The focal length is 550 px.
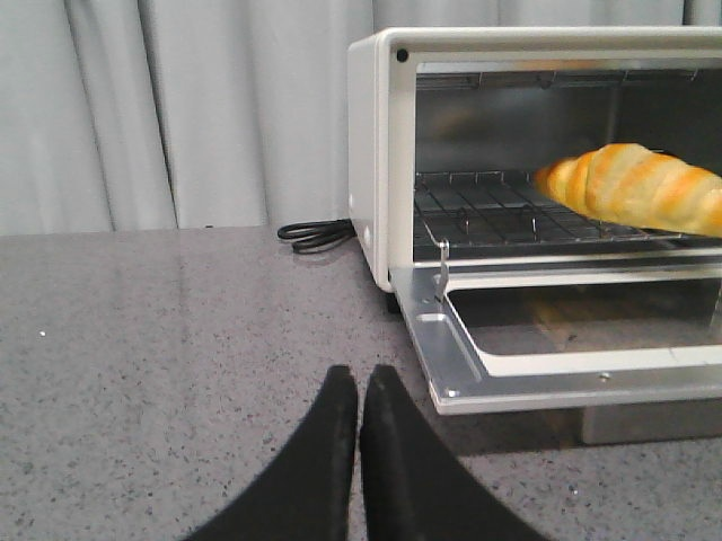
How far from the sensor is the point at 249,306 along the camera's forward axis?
1.456 feet

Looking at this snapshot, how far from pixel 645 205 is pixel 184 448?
30.9cm

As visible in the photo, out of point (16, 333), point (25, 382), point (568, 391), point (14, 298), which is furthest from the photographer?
point (14, 298)

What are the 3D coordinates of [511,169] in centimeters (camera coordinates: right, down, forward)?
(16.3, -8.5, 60.8)

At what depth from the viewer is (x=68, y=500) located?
24.5cm

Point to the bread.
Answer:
[637, 186]

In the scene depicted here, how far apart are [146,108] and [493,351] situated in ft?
1.527

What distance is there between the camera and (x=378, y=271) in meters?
0.397

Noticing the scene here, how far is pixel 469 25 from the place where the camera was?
2.112 ft

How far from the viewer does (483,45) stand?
0.351 meters

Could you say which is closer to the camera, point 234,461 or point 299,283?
point 234,461

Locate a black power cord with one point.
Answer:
[316, 233]

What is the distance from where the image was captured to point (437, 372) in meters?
0.272

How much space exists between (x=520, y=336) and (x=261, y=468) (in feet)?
0.660

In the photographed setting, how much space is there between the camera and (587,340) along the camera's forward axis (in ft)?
1.231

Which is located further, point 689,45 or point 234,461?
point 689,45

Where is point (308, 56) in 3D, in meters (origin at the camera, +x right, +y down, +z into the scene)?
(-0.060, -0.217, 0.633)

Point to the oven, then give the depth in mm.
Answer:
(378, 147), 366 mm

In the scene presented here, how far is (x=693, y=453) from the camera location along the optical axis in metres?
0.267

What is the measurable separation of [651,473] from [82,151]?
24.18 inches
